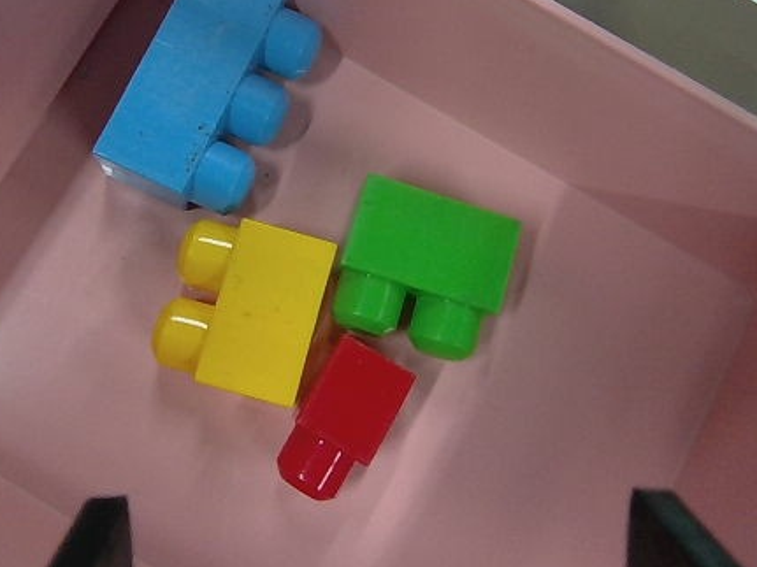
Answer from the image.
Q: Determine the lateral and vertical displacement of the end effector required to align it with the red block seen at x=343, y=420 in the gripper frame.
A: 2 millimetres left, 31 millimetres down
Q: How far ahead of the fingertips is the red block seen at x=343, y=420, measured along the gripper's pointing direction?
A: 135 millimetres
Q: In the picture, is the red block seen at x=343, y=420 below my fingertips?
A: no
